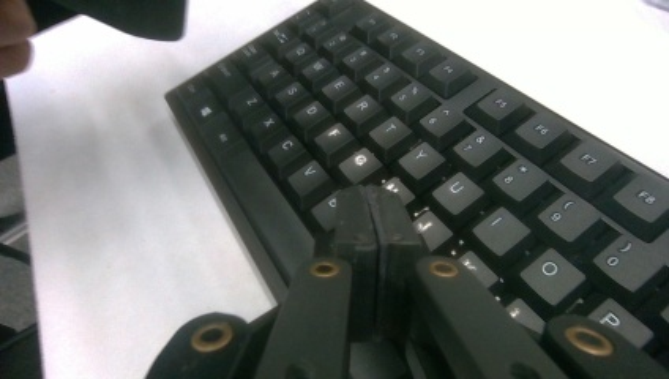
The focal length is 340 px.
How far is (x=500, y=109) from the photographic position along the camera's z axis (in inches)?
5.32

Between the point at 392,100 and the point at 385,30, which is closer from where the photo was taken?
the point at 392,100

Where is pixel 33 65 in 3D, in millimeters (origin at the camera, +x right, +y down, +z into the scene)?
(-240, -99, 273)

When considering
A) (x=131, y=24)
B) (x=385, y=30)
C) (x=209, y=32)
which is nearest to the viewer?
(x=131, y=24)

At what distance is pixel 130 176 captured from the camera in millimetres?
187

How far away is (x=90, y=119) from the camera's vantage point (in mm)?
221

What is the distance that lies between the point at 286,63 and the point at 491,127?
109 mm

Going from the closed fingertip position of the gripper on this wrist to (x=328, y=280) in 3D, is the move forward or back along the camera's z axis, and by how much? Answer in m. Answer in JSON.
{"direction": "back", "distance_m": 0.047}

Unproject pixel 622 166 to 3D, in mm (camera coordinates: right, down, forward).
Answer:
(97, -8, 114)

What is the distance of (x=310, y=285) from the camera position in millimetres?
63

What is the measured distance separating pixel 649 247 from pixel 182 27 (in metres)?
0.146

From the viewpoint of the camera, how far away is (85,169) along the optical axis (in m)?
0.197

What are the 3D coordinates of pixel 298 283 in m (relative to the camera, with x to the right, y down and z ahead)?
(-0.006, 0.017, 0.063)

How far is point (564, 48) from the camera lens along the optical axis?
178mm

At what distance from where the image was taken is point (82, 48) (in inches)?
10.76

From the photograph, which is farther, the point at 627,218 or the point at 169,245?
the point at 169,245

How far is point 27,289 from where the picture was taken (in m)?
0.922

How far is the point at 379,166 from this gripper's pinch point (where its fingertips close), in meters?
0.028

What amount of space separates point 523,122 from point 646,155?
0.179 feet

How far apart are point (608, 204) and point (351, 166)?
0.286 feet

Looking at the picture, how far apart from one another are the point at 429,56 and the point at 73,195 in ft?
0.661

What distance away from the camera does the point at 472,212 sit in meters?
0.117

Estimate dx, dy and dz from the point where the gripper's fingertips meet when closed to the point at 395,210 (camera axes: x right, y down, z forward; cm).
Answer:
(0.7, -0.1, -2.4)

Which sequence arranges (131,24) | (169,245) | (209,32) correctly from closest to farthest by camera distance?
(131,24) → (169,245) → (209,32)

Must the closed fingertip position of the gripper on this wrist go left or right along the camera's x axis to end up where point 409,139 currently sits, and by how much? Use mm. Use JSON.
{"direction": "right", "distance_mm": 22}

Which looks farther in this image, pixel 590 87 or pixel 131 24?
pixel 590 87
